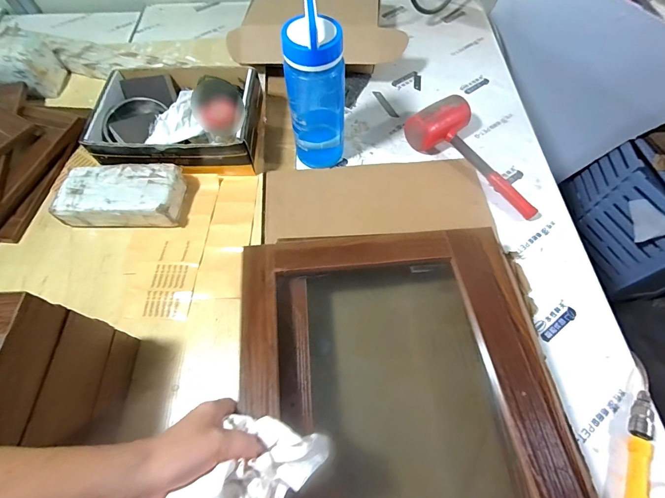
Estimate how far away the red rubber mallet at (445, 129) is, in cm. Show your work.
Edges: (447, 96), (528, 220)
Real size ≈ 29.4 cm
Size in pixels = sqrt((528 - 447)^2 + (220 - 96)^2) = 148 px
Focal length ≈ 330 px
Distance from the camera = focal length * real size / size in pixels = 330 * 29.4 / 148 = 65.6 cm
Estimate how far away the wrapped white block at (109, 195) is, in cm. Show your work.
Edges: (55, 195), (185, 195)
Real size ≈ 24.3 cm
Size in pixels = 185 - 55 = 130 px
Distance from the camera = focal length * real size / size in pixels = 330 * 24.3 / 130 = 61.7 cm
